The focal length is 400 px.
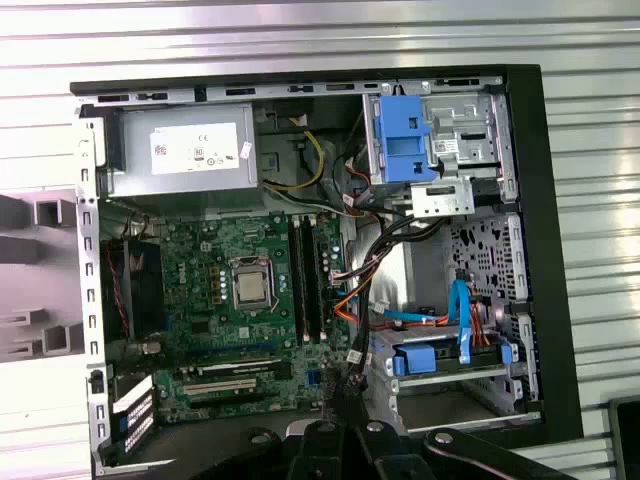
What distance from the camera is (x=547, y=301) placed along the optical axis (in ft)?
1.20

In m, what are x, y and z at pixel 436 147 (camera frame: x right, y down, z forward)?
(0.111, -0.092, 0.373)

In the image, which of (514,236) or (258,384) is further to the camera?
(258,384)

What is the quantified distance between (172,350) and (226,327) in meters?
0.07

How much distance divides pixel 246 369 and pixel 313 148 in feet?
0.94

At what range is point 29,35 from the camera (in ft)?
1.28

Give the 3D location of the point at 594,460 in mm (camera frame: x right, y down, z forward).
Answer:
(295, 230, 420)

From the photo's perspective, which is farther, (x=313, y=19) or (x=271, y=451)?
(x=313, y=19)

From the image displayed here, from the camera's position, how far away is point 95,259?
335 mm

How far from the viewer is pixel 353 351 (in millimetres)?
432

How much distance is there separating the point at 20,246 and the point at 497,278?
1.820ft

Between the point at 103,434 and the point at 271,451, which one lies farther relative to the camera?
the point at 103,434

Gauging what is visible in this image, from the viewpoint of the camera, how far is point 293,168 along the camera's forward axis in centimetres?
50.8

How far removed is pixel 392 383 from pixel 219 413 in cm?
23.3

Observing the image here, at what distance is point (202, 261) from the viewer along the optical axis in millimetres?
493

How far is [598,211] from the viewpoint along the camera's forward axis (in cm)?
46.7

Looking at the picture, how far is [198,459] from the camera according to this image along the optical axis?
0.326 ft

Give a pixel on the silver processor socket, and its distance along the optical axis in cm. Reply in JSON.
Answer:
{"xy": [250, 284], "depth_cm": 49.3}
